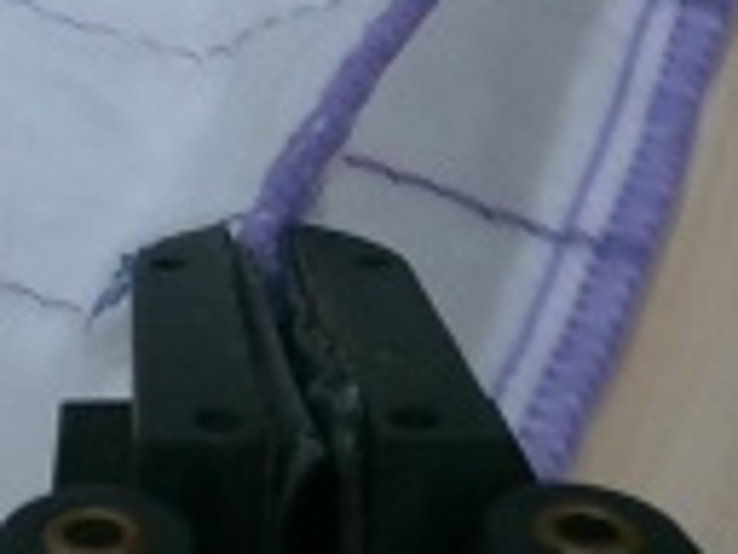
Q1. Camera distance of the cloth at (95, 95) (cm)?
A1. approximately 17.8 cm

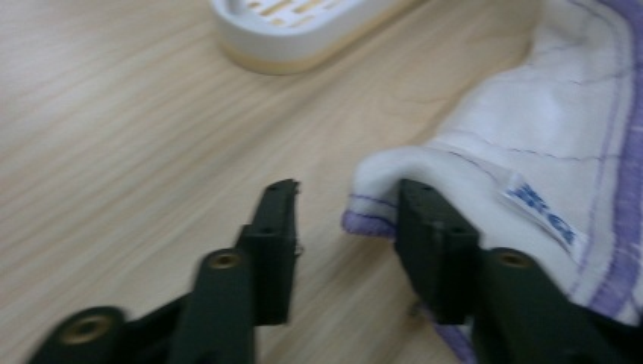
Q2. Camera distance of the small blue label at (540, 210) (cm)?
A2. approximately 10.9 cm

